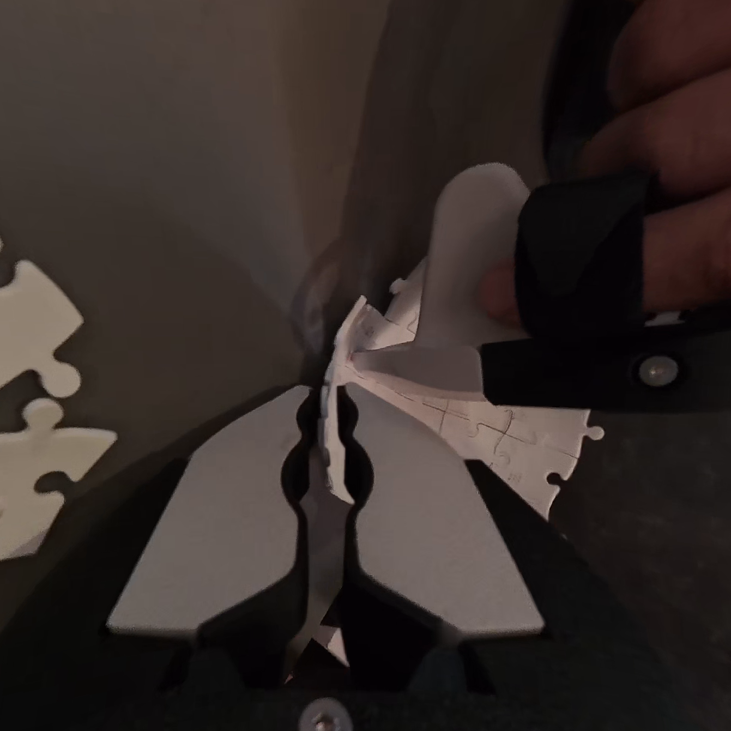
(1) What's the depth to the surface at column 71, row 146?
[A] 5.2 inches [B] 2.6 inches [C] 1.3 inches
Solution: [B] 2.6 inches
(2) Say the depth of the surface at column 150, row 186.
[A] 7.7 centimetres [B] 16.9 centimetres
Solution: [A] 7.7 centimetres
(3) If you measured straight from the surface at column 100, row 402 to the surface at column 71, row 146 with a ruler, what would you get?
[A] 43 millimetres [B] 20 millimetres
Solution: [A] 43 millimetres
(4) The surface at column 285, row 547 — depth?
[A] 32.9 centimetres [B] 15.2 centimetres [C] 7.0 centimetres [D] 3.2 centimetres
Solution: [C] 7.0 centimetres
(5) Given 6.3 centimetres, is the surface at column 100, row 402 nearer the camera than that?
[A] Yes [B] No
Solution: [B] No
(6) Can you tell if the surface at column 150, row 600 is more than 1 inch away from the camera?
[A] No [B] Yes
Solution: [B] Yes
